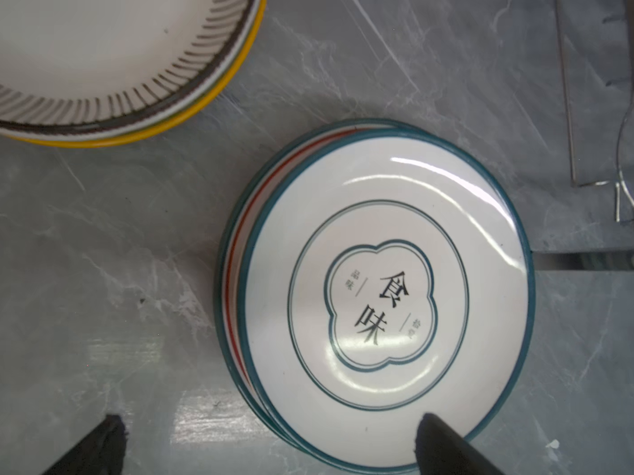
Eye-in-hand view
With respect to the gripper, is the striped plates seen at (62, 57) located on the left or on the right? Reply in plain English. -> Left, I think.
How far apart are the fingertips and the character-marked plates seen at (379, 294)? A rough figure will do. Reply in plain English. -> Roughly 0.11 m.
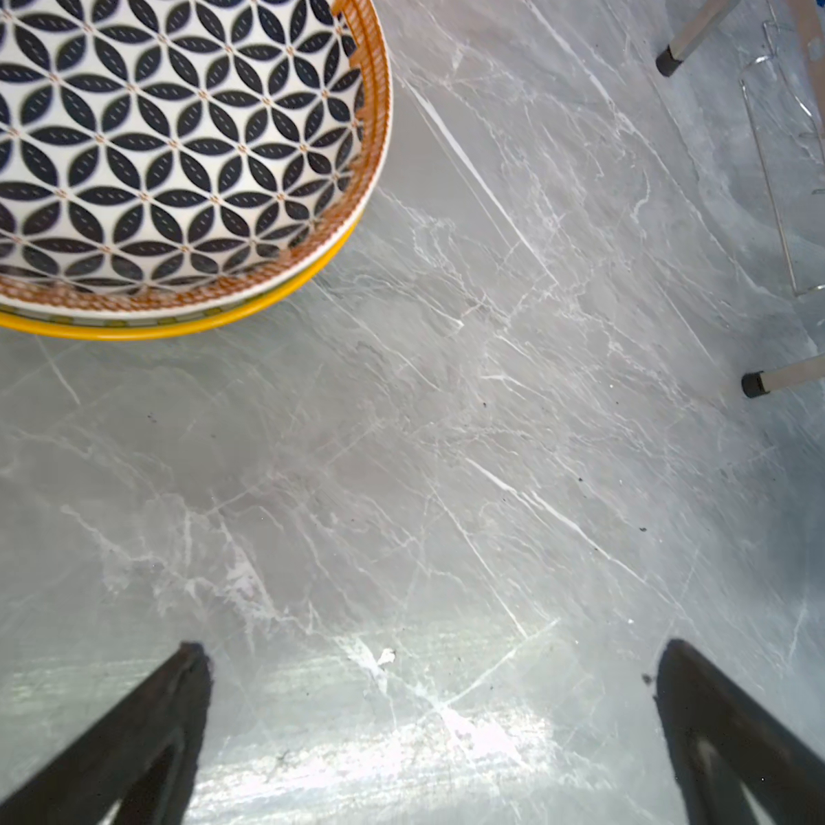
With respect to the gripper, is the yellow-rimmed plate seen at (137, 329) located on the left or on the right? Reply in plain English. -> Left, I think.
